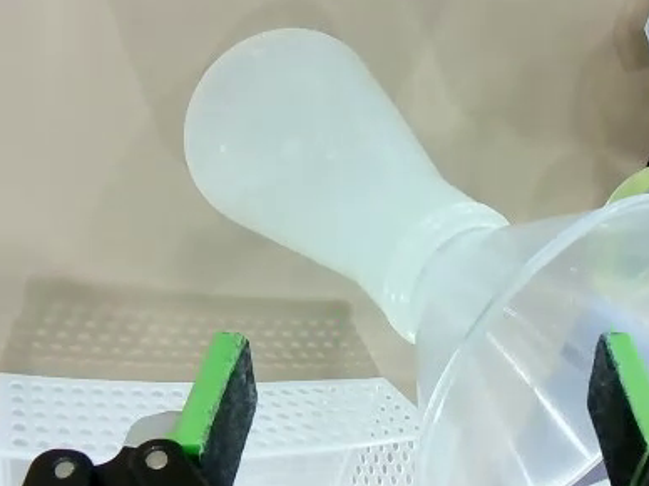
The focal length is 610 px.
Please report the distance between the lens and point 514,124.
around 14.6 in

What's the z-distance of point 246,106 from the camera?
around 10.8 in

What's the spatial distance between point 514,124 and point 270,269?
around 7.1 in

